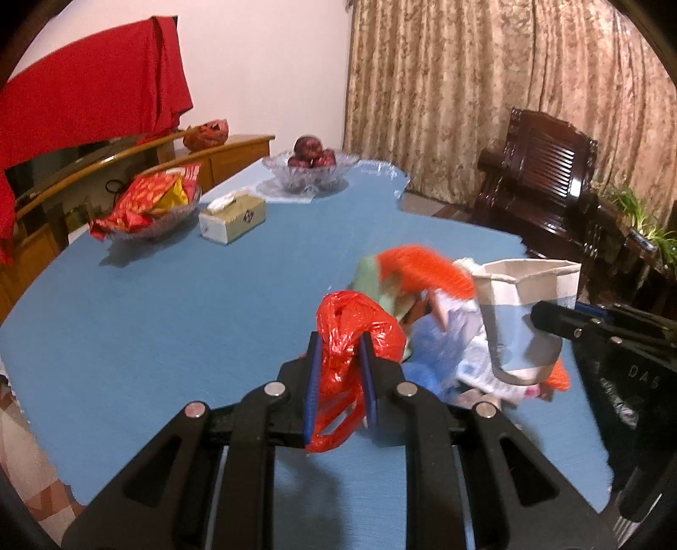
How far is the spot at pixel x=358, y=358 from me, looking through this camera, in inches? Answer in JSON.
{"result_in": 4.5}
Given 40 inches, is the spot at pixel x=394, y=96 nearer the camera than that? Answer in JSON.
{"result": false}
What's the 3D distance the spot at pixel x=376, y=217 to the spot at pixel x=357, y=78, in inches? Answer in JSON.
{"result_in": 91.0}
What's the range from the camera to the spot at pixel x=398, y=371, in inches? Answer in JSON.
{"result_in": 3.5}
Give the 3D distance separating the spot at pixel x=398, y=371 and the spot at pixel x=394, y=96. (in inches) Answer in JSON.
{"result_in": 97.3}
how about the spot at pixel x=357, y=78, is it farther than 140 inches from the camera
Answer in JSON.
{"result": false}
